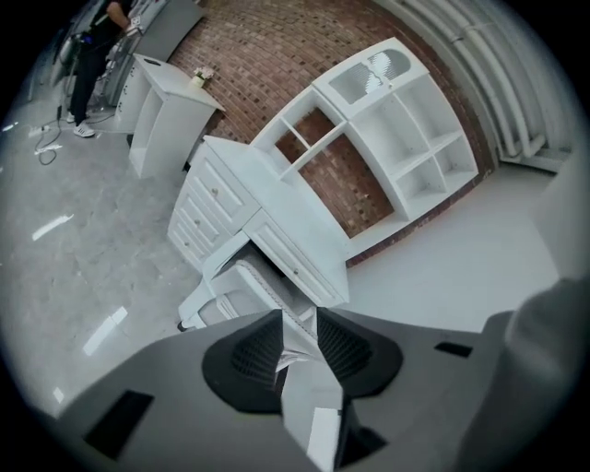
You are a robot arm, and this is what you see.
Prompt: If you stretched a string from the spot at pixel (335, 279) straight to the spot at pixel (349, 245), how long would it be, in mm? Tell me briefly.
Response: Roughly 471 millimeters in a straight line.

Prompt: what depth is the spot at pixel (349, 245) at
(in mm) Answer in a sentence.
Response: The depth is 1043 millimeters.

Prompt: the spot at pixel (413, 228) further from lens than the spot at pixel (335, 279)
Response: Yes

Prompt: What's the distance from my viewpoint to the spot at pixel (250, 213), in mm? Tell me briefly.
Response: Depth: 539 millimeters.

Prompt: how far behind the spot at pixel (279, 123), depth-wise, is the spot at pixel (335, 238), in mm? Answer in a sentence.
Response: The gap is 340 millimeters.

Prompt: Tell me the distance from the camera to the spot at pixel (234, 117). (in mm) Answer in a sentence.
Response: The spot at pixel (234, 117) sits about 894 millimeters away.

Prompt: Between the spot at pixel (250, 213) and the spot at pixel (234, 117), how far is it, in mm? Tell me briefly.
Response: About 1042 millimeters, straight-line.

